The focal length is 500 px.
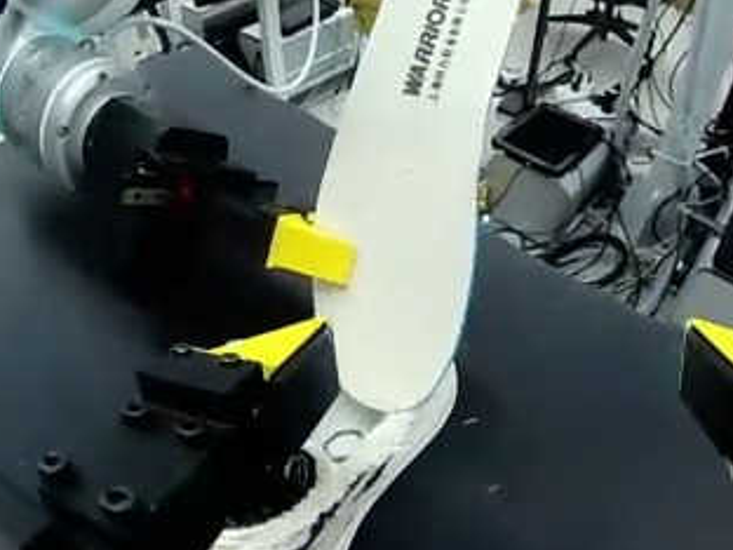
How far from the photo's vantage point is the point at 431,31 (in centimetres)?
21.0

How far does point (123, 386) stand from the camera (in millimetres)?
326

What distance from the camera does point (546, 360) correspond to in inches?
12.49

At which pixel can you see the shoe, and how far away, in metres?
[308, 530], 0.187 metres

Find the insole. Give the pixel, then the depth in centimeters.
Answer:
(402, 142), 22.2 centimeters

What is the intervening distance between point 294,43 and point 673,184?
137.1 cm

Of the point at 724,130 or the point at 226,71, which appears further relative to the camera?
the point at 724,130

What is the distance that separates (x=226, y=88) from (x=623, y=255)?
3.265 feet

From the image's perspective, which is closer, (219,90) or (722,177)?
(219,90)

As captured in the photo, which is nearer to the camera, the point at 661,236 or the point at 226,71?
the point at 226,71

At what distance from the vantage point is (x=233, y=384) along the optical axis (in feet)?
0.27

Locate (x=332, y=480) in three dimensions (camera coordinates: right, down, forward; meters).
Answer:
(-0.019, 0.086, 0.196)

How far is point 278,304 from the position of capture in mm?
365

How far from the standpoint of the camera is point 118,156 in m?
0.26

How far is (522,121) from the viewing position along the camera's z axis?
1177 millimetres

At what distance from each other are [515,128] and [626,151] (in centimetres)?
33.4

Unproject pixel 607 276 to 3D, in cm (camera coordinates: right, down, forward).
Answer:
(57.5, 1.9, 110.7)

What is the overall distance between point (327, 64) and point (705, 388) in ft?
6.49

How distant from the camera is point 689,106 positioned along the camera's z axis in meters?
0.82
